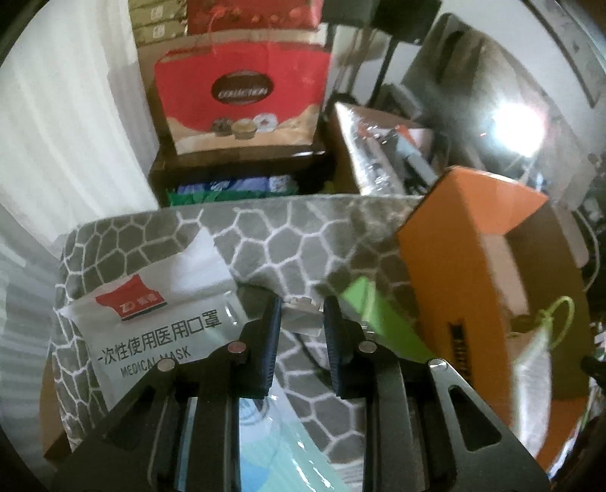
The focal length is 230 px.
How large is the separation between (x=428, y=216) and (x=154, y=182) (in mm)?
564

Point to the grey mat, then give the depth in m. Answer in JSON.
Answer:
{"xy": [303, 234], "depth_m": 0.203}

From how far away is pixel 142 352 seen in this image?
0.388 feet

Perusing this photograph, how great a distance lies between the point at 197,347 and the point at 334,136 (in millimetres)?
545

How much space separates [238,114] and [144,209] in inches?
10.92

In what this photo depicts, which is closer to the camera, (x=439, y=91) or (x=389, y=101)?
(x=439, y=91)

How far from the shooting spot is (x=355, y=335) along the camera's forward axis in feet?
0.28

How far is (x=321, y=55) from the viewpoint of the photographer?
0.33 metres

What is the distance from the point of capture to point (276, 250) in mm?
194

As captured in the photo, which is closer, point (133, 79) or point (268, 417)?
point (268, 417)

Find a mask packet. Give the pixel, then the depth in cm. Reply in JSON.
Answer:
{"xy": [151, 321], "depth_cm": 13.3}

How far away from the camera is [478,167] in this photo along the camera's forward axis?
1.550ft

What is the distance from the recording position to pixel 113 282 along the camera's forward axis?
11.5cm

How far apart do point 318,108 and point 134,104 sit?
1.349 feet

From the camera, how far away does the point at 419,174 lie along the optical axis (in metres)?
0.50

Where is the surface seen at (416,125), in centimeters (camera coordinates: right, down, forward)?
(36.8, -37.8, 61.4)

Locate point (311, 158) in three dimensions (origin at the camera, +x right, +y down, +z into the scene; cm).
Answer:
(2.5, -20.7, 54.3)

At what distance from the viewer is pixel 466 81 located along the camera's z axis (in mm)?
519

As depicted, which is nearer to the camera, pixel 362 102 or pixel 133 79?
pixel 133 79
